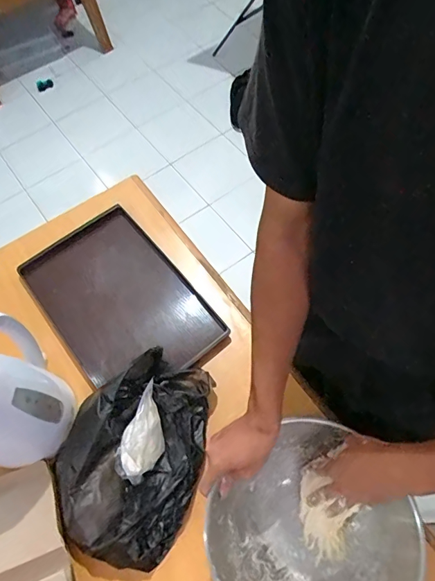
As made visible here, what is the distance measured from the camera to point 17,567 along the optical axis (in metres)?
0.54

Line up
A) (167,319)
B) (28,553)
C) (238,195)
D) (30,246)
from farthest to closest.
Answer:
(238,195), (30,246), (167,319), (28,553)

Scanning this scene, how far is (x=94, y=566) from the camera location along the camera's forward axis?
565mm

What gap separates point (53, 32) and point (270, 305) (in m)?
2.45

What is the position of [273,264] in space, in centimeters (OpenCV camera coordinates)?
(6.3, -2.9, 46.7)

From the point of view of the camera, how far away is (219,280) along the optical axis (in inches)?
30.56

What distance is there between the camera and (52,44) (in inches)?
88.91

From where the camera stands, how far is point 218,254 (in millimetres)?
1602

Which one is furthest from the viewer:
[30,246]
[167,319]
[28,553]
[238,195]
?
[238,195]

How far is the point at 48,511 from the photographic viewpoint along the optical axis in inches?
23.03

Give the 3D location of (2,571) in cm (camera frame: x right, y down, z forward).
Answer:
(-28.1, 36.7, 53.9)

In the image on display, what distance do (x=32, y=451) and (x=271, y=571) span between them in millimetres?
377

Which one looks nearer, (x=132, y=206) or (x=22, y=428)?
(x=22, y=428)

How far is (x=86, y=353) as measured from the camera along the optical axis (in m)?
0.71

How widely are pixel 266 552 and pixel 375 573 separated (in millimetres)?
143

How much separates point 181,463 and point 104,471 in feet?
0.37

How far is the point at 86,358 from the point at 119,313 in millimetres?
101

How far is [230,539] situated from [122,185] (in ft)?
2.34

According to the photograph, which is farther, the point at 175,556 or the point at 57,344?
the point at 57,344

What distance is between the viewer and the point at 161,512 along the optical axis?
23.09 inches

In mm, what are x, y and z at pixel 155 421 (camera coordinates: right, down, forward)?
(-90, 191, 602)

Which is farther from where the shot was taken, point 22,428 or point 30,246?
point 30,246

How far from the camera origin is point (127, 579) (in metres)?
0.57
